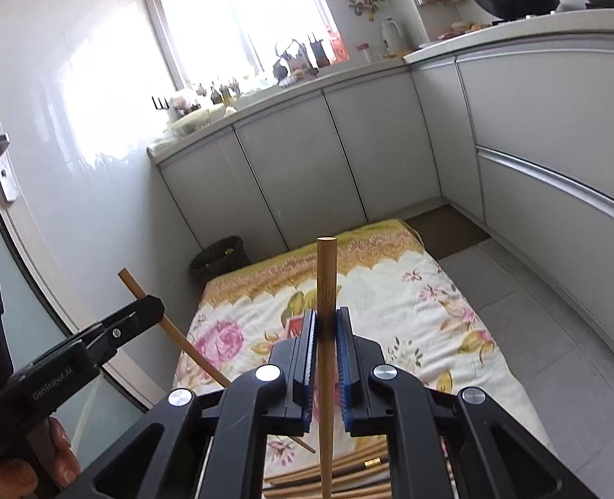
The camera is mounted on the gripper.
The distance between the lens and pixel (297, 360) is nine centimetres.
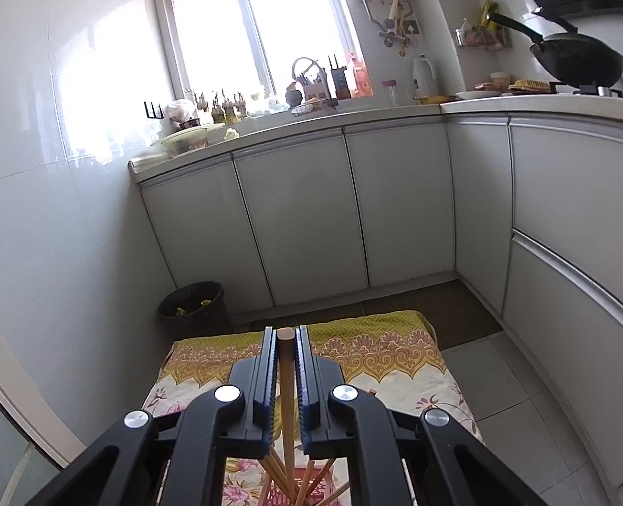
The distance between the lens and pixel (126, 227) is eighty-eight centimetres.
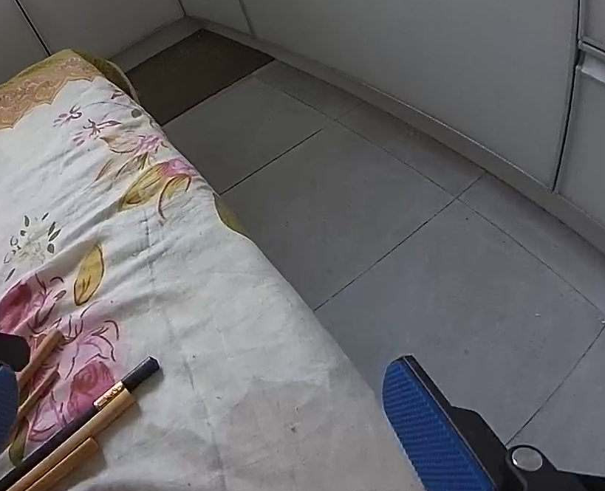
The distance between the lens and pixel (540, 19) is thirty-eight centimetres.
